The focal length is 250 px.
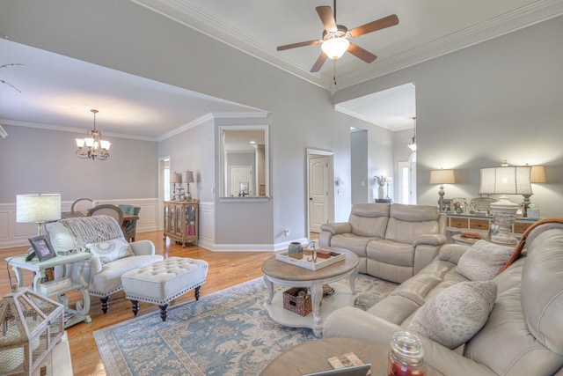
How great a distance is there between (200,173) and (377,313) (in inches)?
183

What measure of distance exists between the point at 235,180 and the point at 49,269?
22.0 feet

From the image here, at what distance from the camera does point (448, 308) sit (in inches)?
42.0

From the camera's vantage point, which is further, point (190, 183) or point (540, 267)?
point (190, 183)

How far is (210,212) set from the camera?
16.4 ft

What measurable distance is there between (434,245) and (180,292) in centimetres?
277

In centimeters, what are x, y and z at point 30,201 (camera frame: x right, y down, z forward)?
(-214, 11, 211)

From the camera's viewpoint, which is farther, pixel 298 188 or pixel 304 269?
pixel 298 188

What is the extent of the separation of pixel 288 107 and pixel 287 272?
3.80m

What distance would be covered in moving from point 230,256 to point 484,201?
4225mm

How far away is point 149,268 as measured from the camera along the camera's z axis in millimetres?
2523

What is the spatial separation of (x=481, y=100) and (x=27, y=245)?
9298 millimetres

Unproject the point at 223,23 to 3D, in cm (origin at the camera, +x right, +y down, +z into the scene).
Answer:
(-91, -256, 386)

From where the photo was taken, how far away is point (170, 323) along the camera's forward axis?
2260 mm

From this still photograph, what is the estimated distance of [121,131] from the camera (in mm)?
6445

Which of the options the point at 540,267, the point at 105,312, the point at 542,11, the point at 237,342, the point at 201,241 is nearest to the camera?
the point at 540,267

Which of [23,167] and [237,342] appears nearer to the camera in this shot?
[237,342]

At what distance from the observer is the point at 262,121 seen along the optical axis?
4859mm

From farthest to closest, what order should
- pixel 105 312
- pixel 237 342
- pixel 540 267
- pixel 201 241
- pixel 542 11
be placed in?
pixel 201 241, pixel 542 11, pixel 105 312, pixel 237 342, pixel 540 267

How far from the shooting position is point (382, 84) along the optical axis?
16.9 ft

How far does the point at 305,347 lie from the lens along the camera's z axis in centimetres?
101

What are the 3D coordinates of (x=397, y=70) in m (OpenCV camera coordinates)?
(2.29, -2.32, 4.92)

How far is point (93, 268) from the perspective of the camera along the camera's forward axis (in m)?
2.44
